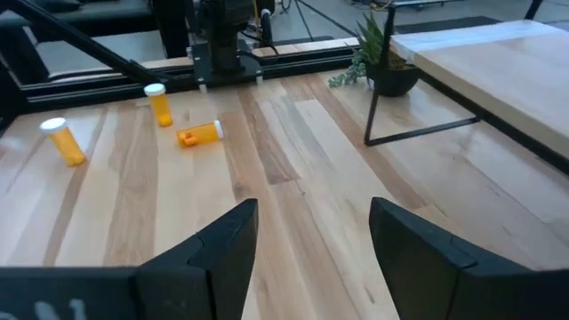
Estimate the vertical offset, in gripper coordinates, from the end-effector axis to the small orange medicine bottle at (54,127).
down 2.7 cm
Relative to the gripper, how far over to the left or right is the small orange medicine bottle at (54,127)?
left 29.5 cm
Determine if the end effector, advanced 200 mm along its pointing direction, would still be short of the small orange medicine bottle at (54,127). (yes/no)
yes
